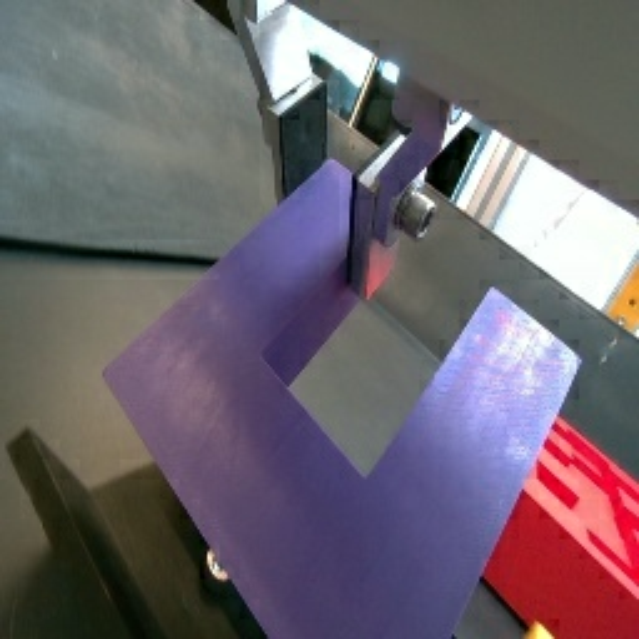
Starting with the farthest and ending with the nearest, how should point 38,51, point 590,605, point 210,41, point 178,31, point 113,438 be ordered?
point 210,41 > point 178,31 > point 38,51 > point 590,605 > point 113,438

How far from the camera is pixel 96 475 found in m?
0.159

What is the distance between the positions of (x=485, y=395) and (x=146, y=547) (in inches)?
5.35

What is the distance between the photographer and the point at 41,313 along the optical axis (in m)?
0.207

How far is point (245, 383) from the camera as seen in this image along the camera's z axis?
0.513 feet

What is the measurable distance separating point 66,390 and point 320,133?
15.8 centimetres

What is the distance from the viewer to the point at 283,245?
0.622ft

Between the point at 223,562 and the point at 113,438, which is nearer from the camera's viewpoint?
the point at 223,562

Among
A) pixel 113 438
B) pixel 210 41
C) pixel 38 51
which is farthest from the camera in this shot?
pixel 210 41

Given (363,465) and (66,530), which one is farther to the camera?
(363,465)

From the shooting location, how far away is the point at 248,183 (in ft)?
1.399

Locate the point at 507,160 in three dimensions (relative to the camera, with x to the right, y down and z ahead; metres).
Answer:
(0.285, -0.173, 0.564)

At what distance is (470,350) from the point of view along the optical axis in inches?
6.45

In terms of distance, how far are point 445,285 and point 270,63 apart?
1.369 ft

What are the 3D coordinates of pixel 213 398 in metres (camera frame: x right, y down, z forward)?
(-0.039, 0.023, 0.154)

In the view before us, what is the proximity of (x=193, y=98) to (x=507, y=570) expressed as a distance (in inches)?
15.15

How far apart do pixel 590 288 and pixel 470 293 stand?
17.8cm

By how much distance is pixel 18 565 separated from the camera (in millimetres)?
123

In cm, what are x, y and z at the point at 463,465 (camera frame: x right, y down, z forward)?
(5.5, 4.0, 14.2)

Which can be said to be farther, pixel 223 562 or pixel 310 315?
pixel 310 315

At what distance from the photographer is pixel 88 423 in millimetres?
174

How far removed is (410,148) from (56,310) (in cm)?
19.7

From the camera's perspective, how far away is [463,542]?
13.0 cm
